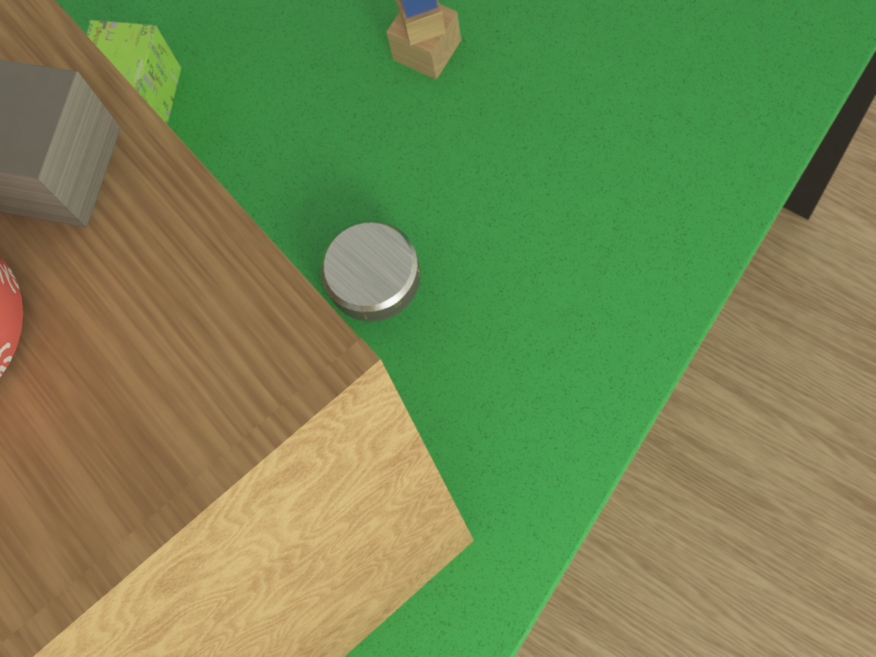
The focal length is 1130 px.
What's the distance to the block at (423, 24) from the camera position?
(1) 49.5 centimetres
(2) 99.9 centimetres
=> (2) 99.9 centimetres
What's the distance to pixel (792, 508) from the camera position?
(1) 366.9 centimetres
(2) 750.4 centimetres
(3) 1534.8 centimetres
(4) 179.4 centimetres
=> (4) 179.4 centimetres
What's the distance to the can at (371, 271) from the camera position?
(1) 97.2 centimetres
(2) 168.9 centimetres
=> (1) 97.2 centimetres
